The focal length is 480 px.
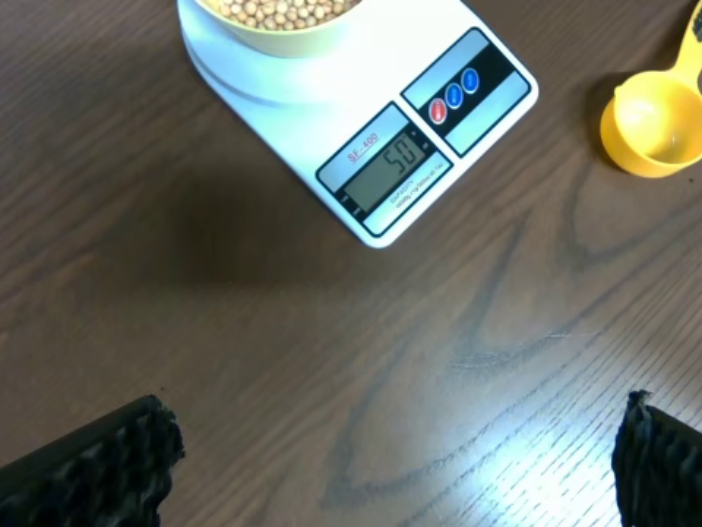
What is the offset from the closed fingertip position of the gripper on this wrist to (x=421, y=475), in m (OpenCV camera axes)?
(0.034, 0.095, 0.190)

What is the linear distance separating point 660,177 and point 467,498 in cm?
24.1

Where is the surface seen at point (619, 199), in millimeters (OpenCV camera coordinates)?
(176, -42, 295)

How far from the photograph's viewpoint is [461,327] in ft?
0.963

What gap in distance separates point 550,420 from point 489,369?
0.049m

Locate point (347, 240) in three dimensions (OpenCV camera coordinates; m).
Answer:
(-0.001, -0.014, 0.306)

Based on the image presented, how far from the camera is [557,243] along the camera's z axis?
29.5 cm

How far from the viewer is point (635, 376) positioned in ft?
0.921

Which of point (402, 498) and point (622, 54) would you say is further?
point (622, 54)

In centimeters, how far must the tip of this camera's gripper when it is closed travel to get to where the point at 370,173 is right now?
21.5

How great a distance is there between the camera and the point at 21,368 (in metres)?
0.313

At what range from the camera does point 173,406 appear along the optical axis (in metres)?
0.302

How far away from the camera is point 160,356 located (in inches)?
12.08

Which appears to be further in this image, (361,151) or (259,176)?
(259,176)

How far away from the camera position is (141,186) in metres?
0.321

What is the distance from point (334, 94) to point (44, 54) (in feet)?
0.670

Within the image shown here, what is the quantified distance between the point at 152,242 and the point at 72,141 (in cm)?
8.8

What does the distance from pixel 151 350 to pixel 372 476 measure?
157mm

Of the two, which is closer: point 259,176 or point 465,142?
point 465,142

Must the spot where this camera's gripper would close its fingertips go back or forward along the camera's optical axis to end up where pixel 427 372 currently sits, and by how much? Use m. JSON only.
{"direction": "forward", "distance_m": 0.197}

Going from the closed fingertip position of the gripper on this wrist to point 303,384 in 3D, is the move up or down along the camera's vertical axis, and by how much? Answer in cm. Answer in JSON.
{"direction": "down", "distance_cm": 4.1}

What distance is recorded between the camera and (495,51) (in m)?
0.293

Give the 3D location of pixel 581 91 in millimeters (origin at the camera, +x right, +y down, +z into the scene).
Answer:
(156, -116, 305)

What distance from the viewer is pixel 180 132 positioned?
1.063 ft

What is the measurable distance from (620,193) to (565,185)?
0.037 m
